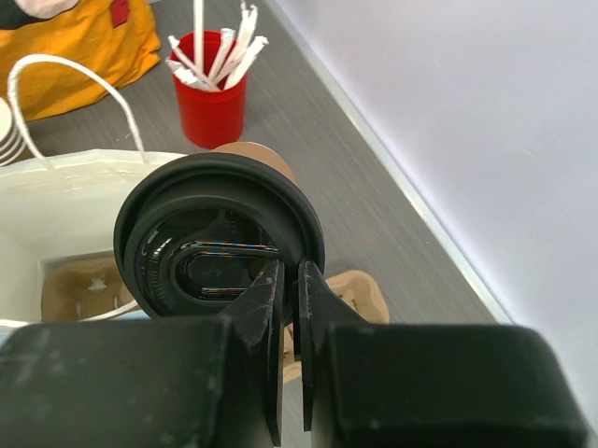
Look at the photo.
The camera sees the spot at <573, 365> at a depth of 1.3 inches.
Of the spot at <563, 17> and the spot at <188, 268>, the one farther from the camera is the spot at <563, 17>.
Straight-line distance, the spot at <499, 114> to the spot at <534, 98>: 2.0 inches.
In the real scene, the spot at <338, 206> and the spot at <104, 100> are separated by 17.2 inches, point to point.
The distance from the camera to the spot at <104, 100> comes out to 24.1 inches.
From the look of it, the spot at <338, 206> is 25.1 inches from the camera.
